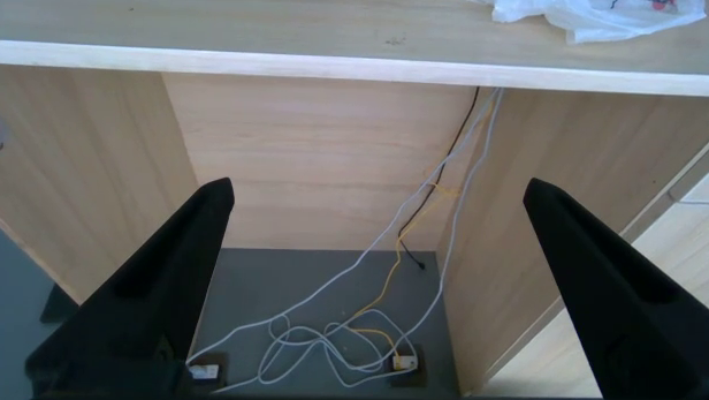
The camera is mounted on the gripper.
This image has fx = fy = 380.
Distance between pixel (298, 180) and pixel (313, 310) please
Report lengths in cm. Digits only.
40.4
Give the depth of pixel (216, 300) relative to the camera. Report lengths in cm. Digits only.
117.8
How much distance separates the camera from pixel (272, 185) (cm)? Digits only.
108.1
Which would the camera see as farther away: pixel (353, 166) or pixel (10, 29)?
pixel (353, 166)
Please tell me the depth of pixel (298, 180) as seen from the camera. Report lengths in cm. Digits only.
107.1
Pixel (313, 310) — depth (cm)? Digits only.
116.9
Looking at this photo, what's the depth of pixel (290, 244) (cm)? Digits only.
127.8
